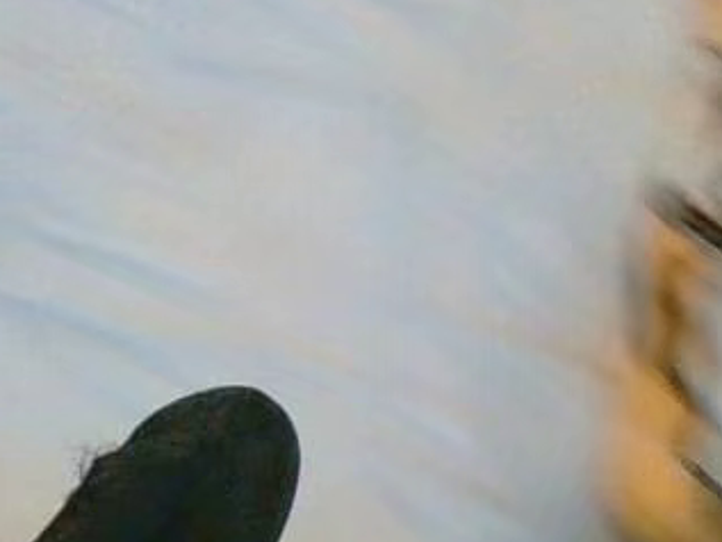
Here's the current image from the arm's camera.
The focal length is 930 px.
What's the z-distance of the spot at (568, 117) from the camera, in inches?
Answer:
13.0 inches
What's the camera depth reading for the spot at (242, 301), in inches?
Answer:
11.3 inches
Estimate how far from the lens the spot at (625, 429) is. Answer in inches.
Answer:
11.3 inches
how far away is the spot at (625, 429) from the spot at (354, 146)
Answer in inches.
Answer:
5.2 inches
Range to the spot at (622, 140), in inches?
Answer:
12.9 inches
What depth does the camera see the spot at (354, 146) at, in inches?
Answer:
12.6 inches
